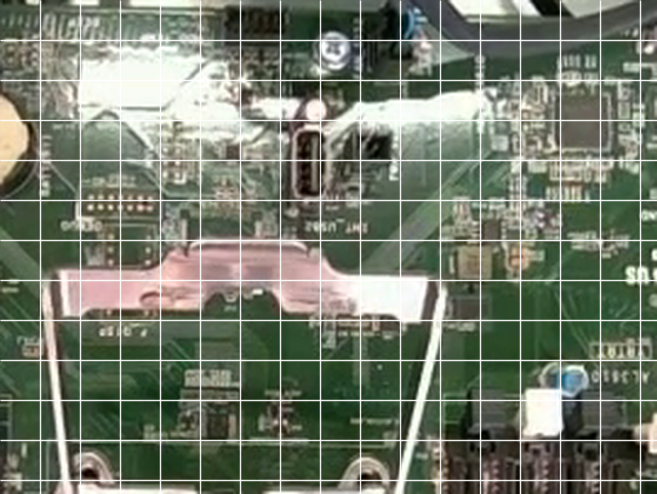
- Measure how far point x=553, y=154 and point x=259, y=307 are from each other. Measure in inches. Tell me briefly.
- Roughly 2.7 inches.
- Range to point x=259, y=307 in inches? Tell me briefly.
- Around 7.5 inches.
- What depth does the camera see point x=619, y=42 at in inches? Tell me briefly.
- Somewhere near 8.5 inches.
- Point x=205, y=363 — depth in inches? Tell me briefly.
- About 7.5 inches from the camera.
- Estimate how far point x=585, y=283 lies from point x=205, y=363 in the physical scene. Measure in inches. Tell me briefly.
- Roughly 3.1 inches.
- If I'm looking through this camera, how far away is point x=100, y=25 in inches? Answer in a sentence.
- It's about 7.9 inches away.
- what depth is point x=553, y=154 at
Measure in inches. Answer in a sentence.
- Its depth is about 8.2 inches.
